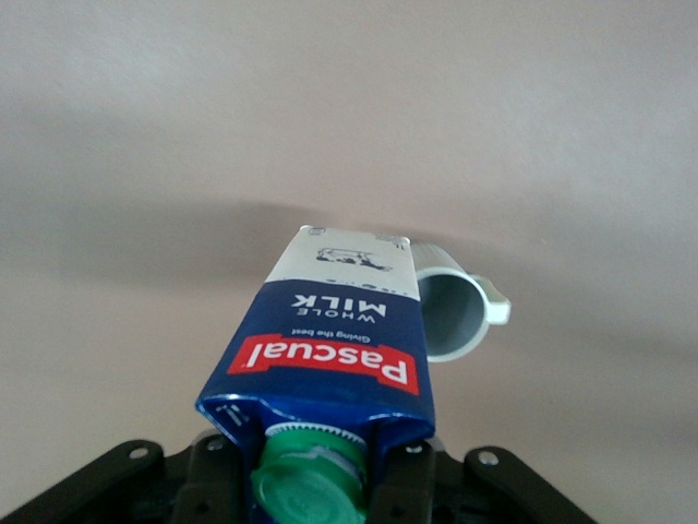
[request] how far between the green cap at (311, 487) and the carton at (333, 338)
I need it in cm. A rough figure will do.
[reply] Approximately 4 cm
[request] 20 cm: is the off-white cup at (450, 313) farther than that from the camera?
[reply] Yes
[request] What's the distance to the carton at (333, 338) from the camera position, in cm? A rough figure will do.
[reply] Approximately 13 cm
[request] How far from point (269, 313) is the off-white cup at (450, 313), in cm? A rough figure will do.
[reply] Approximately 27 cm
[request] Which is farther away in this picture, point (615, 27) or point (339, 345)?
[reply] Point (615, 27)
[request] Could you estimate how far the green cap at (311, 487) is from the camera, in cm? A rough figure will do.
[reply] Approximately 10 cm
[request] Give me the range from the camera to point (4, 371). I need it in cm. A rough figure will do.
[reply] Approximately 46 cm
